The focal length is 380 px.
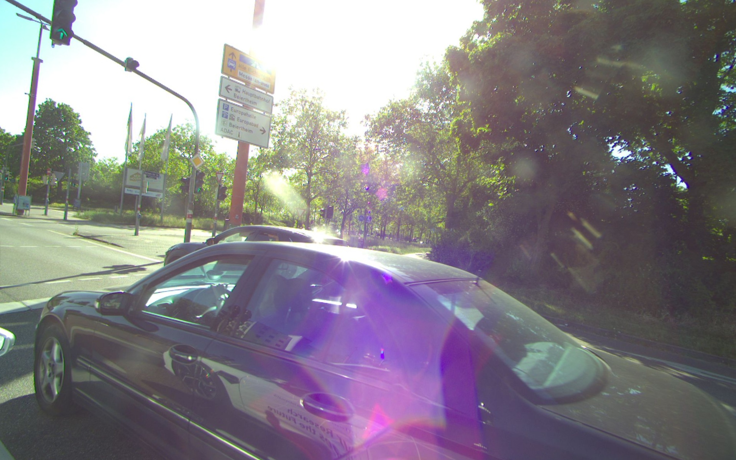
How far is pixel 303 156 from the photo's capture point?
108 ft

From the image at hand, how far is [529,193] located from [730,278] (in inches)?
230

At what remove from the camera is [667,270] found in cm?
1108

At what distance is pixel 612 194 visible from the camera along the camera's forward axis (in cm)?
1491

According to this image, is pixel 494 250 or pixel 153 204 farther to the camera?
pixel 153 204

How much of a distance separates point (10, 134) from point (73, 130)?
8.47m

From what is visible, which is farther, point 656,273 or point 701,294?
point 656,273

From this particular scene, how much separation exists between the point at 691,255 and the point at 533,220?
17.6ft

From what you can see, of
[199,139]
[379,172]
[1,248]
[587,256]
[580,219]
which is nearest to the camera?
[1,248]

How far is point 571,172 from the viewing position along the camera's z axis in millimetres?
11644

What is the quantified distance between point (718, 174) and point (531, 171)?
171 inches

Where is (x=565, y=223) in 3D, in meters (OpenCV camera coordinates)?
(8.69, -0.71, 16.78)

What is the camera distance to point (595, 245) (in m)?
14.2

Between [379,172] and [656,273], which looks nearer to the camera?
[656,273]

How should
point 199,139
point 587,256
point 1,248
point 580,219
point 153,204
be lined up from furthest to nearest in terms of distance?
point 153,204 → point 199,139 → point 580,219 → point 587,256 → point 1,248

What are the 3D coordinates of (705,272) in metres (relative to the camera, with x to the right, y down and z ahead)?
(10.38, 0.96, 11.70)

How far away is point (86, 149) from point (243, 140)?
60206 mm

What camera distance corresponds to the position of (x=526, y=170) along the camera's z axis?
470 inches

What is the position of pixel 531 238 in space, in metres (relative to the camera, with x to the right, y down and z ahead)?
(6.55, -0.08, 15.34)

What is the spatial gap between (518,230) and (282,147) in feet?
79.2

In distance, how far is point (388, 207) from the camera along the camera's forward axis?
30.5m

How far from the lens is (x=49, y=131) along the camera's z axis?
57270 millimetres

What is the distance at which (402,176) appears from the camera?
3095 centimetres
